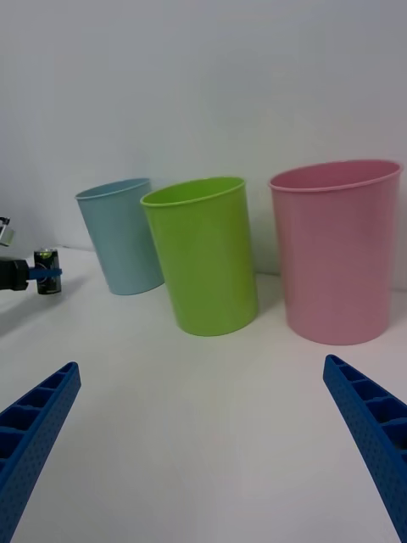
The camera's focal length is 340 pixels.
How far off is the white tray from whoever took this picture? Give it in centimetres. I don't see the white tray anywhere in the frame.
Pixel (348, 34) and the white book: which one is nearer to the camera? This photo doesn't show any white book.
From this vantage point, how far off is pixel (381, 274)? Give it in centimetres. 39.8 centimeters
Give me the range from the camera to pixel (279, 204). Give it in centimetres. 40.2 centimeters
The can or pixel (186, 61), which one's closer? pixel (186, 61)
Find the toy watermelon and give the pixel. I can't spot any toy watermelon.
What's the distance from my viewpoint to the light blue bin? Give it in centimetres. 65.4 centimeters
